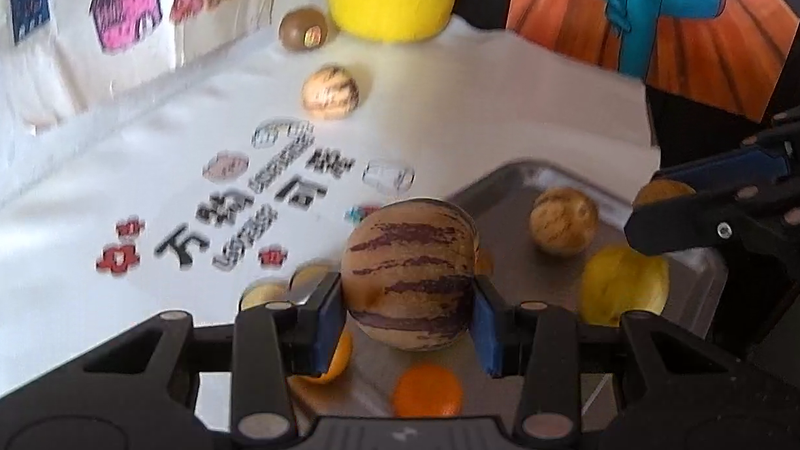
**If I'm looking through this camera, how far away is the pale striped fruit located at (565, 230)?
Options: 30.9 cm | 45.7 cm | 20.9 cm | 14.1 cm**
30.9 cm

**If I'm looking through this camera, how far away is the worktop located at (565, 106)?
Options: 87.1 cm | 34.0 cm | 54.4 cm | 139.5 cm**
54.4 cm

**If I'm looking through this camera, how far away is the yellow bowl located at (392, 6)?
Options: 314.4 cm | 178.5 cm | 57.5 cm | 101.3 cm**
57.5 cm

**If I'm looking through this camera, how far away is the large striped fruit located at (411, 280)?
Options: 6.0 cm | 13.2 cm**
13.2 cm

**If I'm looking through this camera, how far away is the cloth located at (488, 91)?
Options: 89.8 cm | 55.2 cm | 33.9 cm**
55.2 cm

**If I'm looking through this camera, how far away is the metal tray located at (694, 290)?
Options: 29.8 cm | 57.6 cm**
29.8 cm

